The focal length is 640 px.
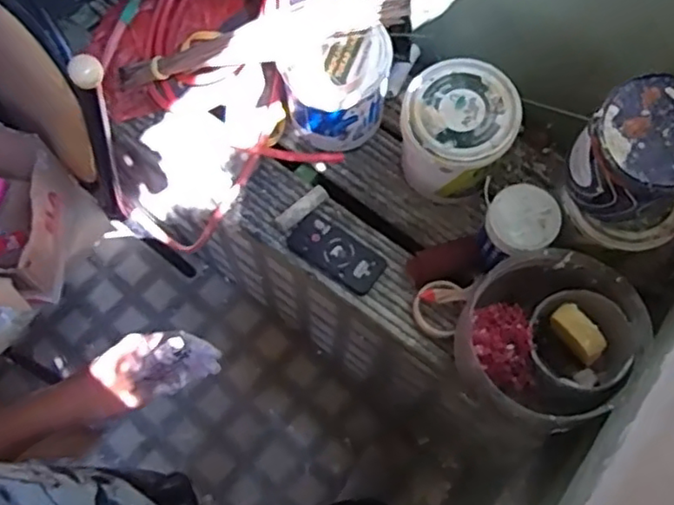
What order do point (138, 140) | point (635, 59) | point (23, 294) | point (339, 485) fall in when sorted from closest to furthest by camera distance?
point (635, 59) < point (23, 294) < point (138, 140) < point (339, 485)

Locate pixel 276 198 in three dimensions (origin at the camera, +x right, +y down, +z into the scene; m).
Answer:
(-0.108, -0.097, 1.154)

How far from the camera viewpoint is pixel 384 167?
46.66 inches

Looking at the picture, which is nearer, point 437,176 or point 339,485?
point 437,176

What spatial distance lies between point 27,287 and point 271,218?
40.9 cm

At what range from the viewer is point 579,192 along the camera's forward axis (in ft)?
2.92

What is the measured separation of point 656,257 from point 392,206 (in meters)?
0.48

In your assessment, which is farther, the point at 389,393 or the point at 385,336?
the point at 389,393

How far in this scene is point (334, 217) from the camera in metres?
1.14

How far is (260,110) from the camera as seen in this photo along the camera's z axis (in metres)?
1.18

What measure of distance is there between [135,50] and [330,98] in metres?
0.47

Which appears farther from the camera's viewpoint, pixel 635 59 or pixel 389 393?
pixel 389 393

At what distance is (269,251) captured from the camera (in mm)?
1129

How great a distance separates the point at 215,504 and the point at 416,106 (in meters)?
1.01

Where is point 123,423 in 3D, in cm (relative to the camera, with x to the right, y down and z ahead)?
(-49.8, 40.1, 150.5)

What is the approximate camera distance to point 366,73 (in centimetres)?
100.0

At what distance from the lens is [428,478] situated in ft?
4.89

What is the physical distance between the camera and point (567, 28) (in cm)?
97.1

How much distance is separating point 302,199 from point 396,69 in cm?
29.3

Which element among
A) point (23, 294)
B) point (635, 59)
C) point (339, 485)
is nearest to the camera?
point (635, 59)

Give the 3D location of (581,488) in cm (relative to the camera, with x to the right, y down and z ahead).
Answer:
(29.7, 28.6, 78.1)

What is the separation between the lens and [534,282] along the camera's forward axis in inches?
41.78

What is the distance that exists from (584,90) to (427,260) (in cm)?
37.9
